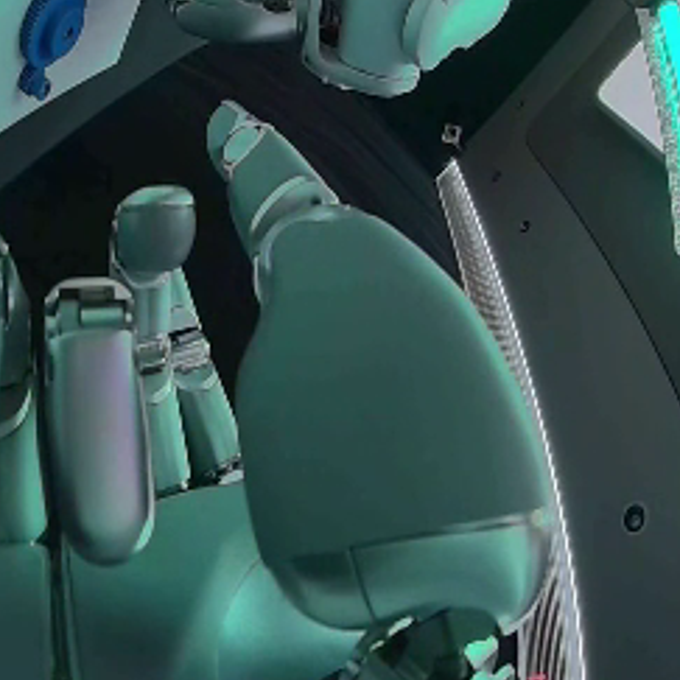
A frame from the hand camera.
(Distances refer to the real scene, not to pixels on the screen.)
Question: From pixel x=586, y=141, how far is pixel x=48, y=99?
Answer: 2.57m.

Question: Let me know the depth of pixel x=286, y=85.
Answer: 1.69m.

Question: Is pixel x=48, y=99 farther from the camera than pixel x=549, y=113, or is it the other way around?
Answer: Pixel x=549, y=113.

